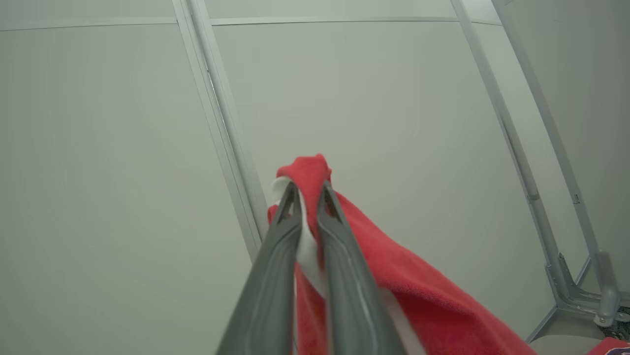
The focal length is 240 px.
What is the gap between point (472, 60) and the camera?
864 mm

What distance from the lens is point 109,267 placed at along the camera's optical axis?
1.220ft

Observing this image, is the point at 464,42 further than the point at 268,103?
Yes

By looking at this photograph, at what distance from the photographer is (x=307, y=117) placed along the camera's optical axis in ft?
1.85

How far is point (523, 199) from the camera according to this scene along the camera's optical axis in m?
0.84

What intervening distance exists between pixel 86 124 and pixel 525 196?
1.26m

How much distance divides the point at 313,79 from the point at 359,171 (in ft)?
0.83

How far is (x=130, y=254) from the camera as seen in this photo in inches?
15.22

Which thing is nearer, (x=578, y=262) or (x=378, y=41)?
(x=378, y=41)

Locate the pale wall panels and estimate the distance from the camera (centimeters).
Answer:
(98, 148), 39.4 centimeters

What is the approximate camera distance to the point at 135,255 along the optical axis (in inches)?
15.34

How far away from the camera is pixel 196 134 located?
463mm

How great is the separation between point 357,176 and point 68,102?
580 mm

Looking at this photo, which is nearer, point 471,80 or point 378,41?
point 378,41

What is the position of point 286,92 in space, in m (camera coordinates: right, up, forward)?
(-0.065, 0.181, 0.552)

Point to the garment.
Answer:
(393, 286)

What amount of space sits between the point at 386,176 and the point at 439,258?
28.2cm

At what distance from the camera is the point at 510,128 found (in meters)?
0.85

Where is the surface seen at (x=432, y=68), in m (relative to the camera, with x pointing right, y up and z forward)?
(0.382, 0.332, 0.768)
